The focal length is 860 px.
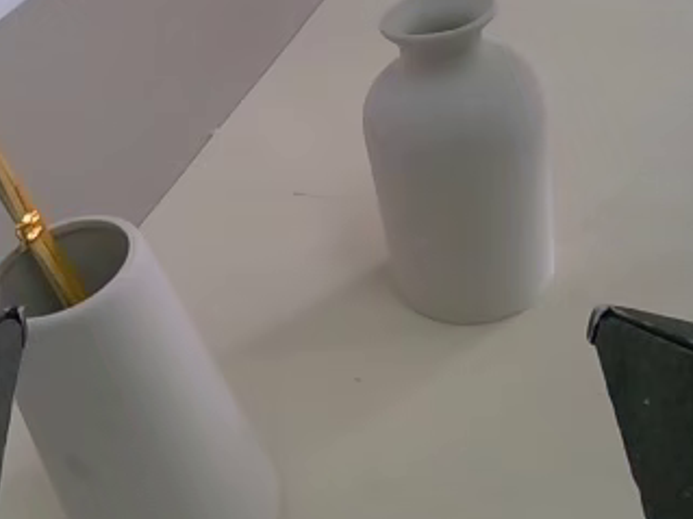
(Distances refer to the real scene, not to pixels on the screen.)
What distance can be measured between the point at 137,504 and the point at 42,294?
0.252ft

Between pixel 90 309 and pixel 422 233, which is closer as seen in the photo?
pixel 90 309

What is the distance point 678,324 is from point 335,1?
677mm

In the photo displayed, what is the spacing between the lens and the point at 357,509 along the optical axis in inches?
13.09

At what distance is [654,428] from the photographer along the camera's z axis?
95mm

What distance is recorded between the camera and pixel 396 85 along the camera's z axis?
0.348 meters

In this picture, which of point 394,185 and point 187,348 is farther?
point 394,185

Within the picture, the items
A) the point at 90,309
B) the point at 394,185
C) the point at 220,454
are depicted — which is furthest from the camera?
the point at 394,185

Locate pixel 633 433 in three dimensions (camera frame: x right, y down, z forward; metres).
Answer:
(0.031, 0.019, 0.099)

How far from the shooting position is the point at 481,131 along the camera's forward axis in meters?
0.346

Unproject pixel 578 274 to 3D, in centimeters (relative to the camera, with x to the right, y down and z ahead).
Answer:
(10.6, 0.7, 41.4)

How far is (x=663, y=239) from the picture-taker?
0.423 metres

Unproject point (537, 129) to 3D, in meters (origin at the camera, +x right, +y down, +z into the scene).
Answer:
(0.076, -0.053, 0.361)

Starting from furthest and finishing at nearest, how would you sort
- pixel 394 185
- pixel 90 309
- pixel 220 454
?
pixel 394 185
pixel 220 454
pixel 90 309

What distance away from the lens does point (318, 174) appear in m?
0.525

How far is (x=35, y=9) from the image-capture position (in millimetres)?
888

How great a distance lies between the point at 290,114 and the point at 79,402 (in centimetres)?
37.3

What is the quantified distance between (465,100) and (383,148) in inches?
1.54

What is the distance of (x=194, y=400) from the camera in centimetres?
27.8

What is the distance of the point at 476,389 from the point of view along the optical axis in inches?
14.57

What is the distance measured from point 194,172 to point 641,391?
481 millimetres

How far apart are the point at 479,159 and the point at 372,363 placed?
0.104 metres
